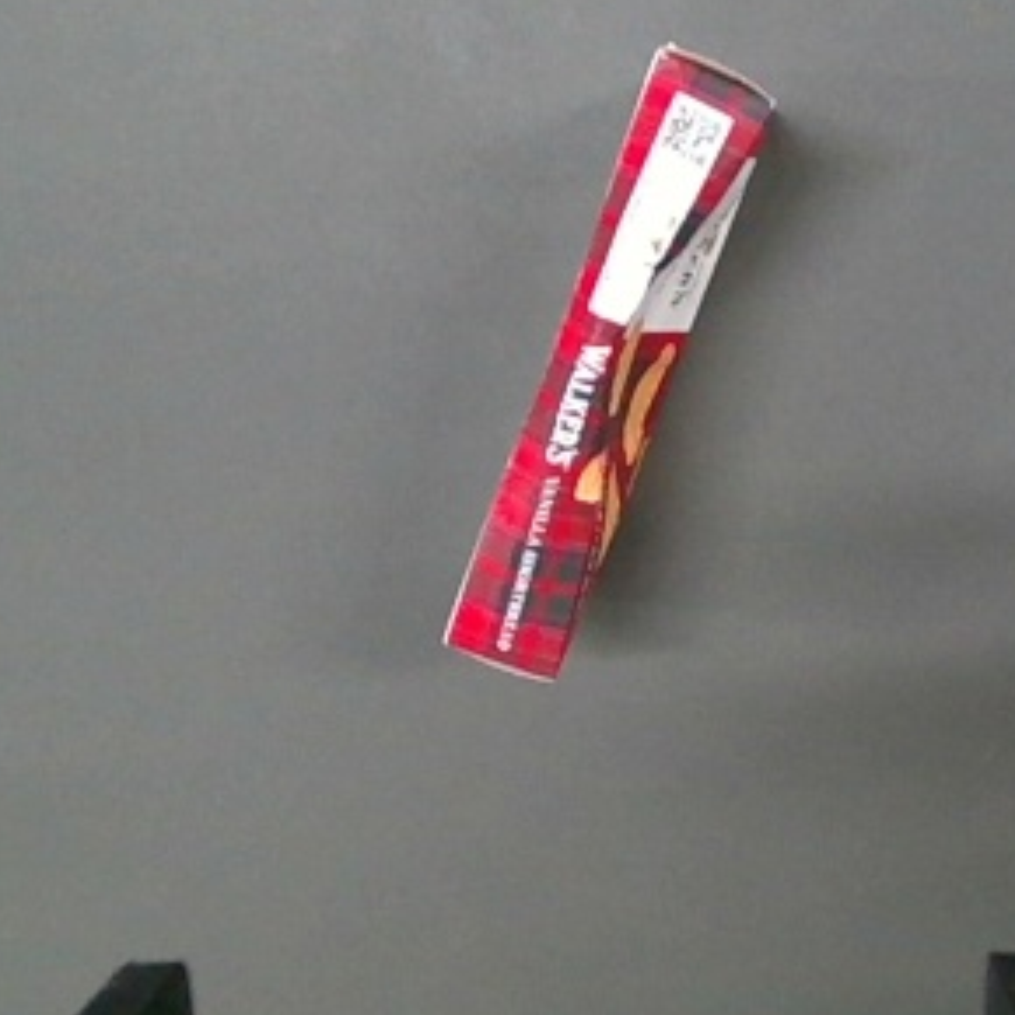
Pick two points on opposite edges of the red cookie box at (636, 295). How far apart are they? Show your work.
Physical size ≈ 20.5 cm
Edges: (503, 665), (720, 66)
Apparent size = √((720 − 503)² + (665 − 66)²) = 637 px
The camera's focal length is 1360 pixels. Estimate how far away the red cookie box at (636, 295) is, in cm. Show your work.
Distance = focal length × physical size ÷ apparent size = 1360 × 20.5 ÷ 637 = 43.8 cm
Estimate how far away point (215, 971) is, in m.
0.619
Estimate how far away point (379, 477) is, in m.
0.558
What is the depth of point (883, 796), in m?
0.580
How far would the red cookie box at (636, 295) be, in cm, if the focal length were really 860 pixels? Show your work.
Distance = focal length × physical size ÷ apparent size = 860 × 20.5 ÷ 637 = 27.7 cm
